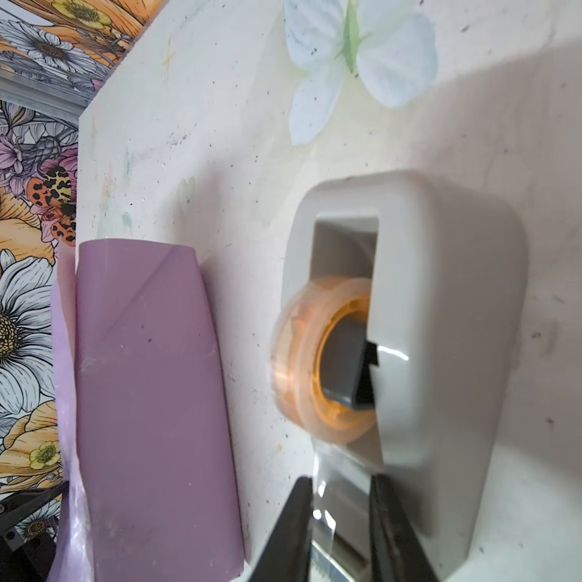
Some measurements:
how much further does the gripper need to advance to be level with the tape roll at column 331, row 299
Around 1.2 centimeters
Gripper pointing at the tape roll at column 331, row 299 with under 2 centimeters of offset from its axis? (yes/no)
No
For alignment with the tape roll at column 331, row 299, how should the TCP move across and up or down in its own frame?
Left by 0.1 centimeters and up by 5.3 centimeters
